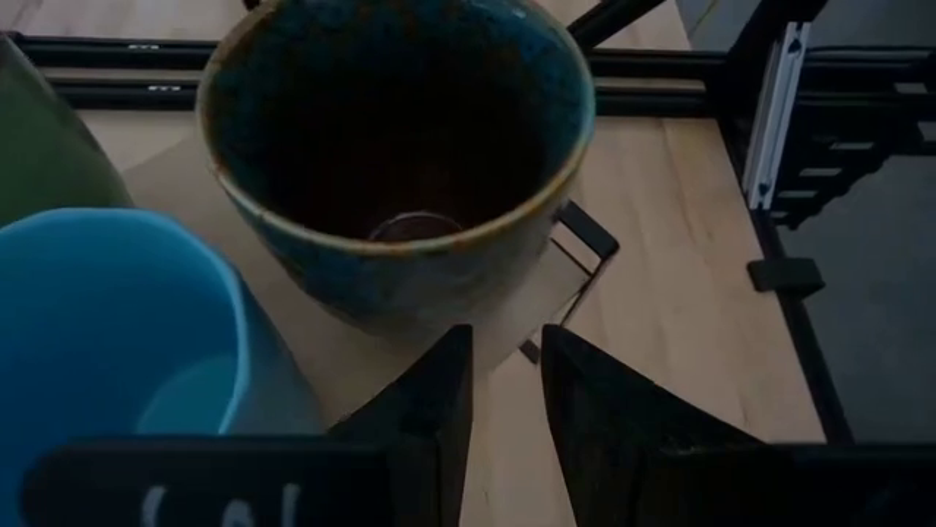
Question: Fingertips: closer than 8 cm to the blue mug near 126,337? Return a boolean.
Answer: False

